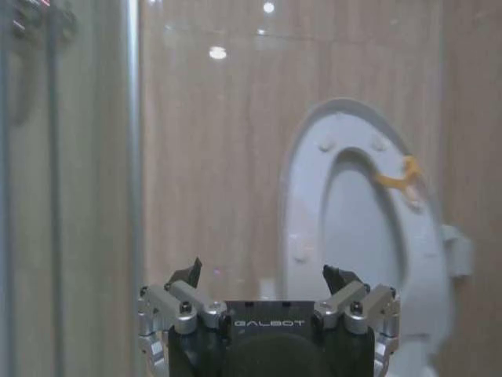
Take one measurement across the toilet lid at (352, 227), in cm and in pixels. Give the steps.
Real span ≈ 35.5 cm
Opposite edges: (282, 226), (439, 230)
Span in pixels = √((439 - 282)² + (230 - 226)²) = 157 px
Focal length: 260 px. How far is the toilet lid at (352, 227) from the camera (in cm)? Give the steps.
Distance = focal length × real span / span in pixels = 260 × 35.5 / 157 = 58.8 cm
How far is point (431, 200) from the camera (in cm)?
58.1
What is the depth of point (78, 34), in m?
0.767
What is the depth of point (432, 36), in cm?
90.2
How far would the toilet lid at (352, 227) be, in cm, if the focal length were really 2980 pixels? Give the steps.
Distance = focal length × real span / span in pixels = 2980 × 35.5 / 157 = 673.8 cm
